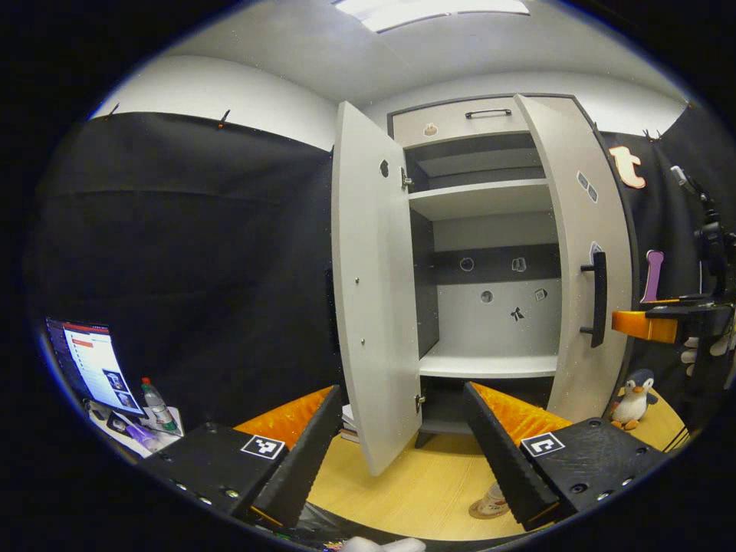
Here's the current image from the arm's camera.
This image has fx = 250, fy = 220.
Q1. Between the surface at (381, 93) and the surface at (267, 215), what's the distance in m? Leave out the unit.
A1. 1.56

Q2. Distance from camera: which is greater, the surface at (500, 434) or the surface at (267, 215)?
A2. surface at (267, 215)

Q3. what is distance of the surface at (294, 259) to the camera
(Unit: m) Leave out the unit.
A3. 1.05

